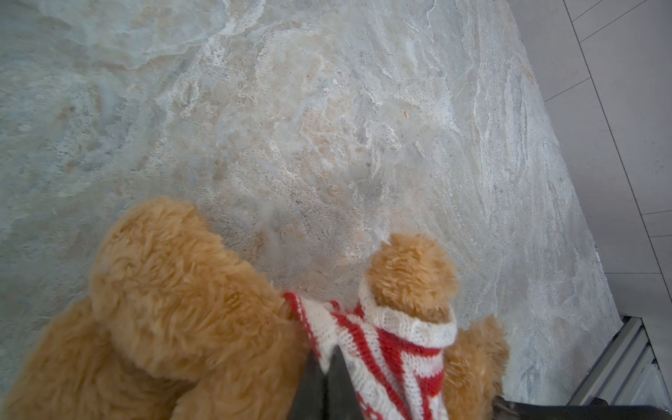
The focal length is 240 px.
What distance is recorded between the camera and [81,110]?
16.1 cm

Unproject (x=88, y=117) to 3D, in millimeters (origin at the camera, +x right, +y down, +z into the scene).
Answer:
(-163, -70, 162)

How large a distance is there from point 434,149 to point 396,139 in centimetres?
5.8

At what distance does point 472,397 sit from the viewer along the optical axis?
0.133 m

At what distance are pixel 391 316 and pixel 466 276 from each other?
0.224m

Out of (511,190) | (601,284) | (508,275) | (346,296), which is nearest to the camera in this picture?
(346,296)

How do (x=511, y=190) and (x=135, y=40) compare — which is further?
(x=511, y=190)

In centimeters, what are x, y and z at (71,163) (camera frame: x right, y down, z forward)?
(-16.7, -3.8, 15.5)

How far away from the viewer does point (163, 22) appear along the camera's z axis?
0.626 ft

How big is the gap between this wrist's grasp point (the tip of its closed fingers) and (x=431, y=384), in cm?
5.2

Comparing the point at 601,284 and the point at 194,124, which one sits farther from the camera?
the point at 601,284

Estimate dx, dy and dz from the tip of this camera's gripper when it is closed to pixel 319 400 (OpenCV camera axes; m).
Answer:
(-0.001, -0.005, -0.029)

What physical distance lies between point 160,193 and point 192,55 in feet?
0.375

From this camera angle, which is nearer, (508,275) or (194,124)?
(194,124)

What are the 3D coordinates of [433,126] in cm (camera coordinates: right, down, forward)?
(14.0, -11.5, 29.8)

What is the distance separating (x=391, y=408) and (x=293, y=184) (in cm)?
16.6

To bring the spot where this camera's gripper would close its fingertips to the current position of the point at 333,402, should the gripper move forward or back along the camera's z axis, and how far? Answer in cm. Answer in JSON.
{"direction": "back", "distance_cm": 3.0}

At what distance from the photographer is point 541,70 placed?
0.463m

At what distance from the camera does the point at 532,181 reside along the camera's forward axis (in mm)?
369

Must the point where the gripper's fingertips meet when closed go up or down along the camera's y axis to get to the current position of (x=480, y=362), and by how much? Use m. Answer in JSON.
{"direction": "down", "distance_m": 0.030}

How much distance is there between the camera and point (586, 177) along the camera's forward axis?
44.9 cm

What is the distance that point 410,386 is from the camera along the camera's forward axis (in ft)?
0.322

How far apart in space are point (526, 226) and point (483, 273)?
12.4cm

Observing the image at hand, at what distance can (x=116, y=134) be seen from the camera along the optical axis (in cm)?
16.7

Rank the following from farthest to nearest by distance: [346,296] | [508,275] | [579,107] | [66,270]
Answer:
1. [579,107]
2. [508,275]
3. [346,296]
4. [66,270]

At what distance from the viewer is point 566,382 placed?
0.327 m

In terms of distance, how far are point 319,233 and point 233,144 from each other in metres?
0.103
